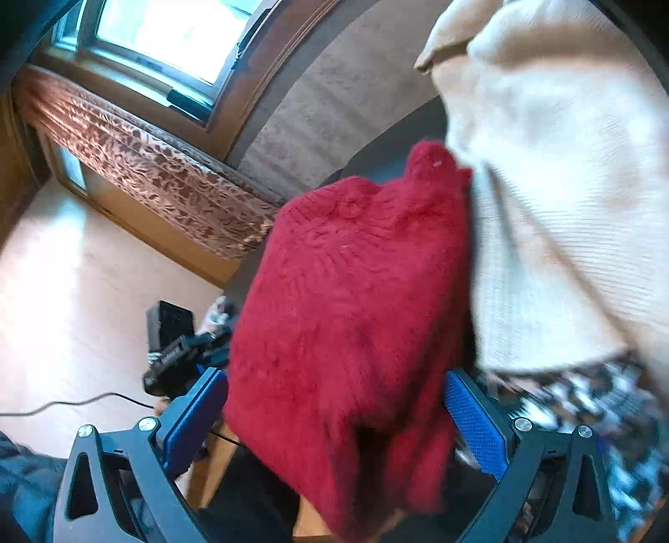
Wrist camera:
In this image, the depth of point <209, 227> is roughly 0.945 m.
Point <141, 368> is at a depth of 1.420 m.
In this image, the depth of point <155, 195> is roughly 0.811 m.
